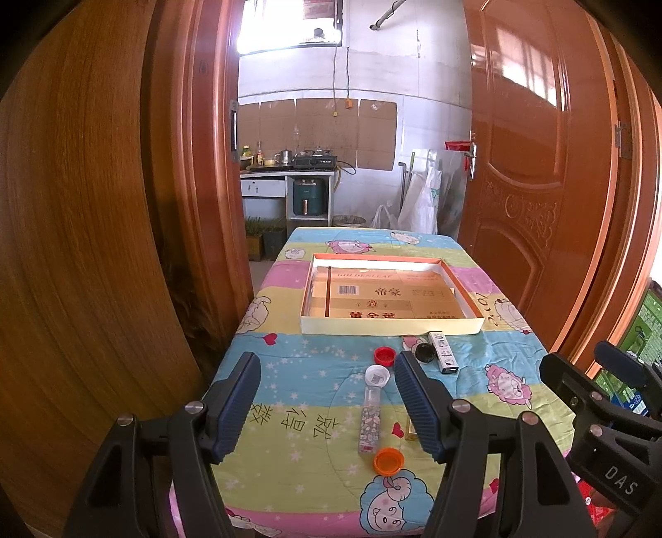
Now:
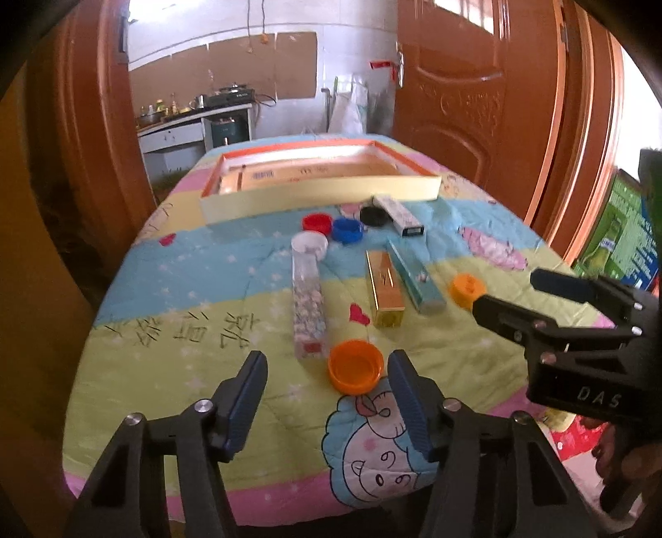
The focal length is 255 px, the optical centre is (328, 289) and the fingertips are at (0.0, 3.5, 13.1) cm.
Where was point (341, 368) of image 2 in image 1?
[380, 461]
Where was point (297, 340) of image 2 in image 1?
[360, 444]
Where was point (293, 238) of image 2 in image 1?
[367, 369]
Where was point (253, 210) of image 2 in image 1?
[339, 331]
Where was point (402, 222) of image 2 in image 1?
[444, 362]
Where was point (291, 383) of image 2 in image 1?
[352, 464]
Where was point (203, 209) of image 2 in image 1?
[301, 322]
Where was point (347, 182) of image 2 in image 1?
[411, 321]
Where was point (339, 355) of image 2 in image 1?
[381, 455]
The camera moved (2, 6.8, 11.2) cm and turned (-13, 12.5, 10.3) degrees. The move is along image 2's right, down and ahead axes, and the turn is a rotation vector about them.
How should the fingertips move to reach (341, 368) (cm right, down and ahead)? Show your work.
Match in image 1: (380, 461)
Lens distortion: too large to triangulate
Depth by eye ≈ 13.3 cm
Right of the camera ≈ 0.7 cm
Down from the camera ≈ 4.3 cm
From the fingertips = (right, down, depth) - fingertips = (0.7, 4.3, 13.3) - (0.0, 3.5, 13.1) = (0.7, 0.8, 0.2) cm
Between the fingers? yes
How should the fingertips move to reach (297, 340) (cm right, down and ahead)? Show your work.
Match in image 1: (360, 444)
Lens distortion: too large to triangulate
Depth by eye ≈ 13.4 cm
Right of the camera = (x - centre x) × depth / focal length = (297 - 328) × 13.4 / 255 = -1.6 cm
Down from the camera = (y - centre y) × depth / focal length = (340 - 289) × 13.4 / 255 = 2.7 cm
From the fingertips = (right, down, depth) - fingertips = (-1.6, 2.7, 13.4) - (0.0, 3.5, 13.1) = (-1.6, -0.8, 0.3) cm
Between the fingers? maybe
